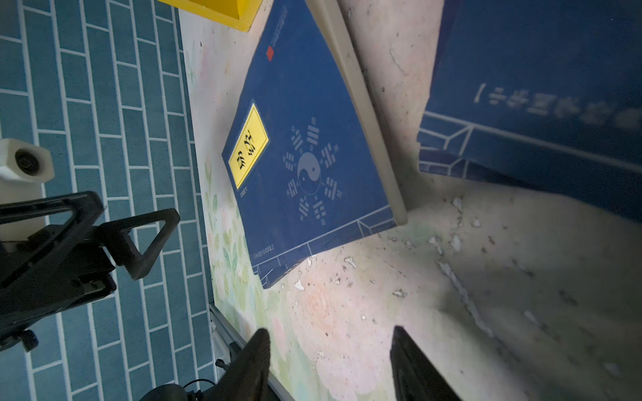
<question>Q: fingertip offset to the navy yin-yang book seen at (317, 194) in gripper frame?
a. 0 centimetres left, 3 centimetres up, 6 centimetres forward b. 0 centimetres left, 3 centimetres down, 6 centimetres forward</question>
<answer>a</answer>
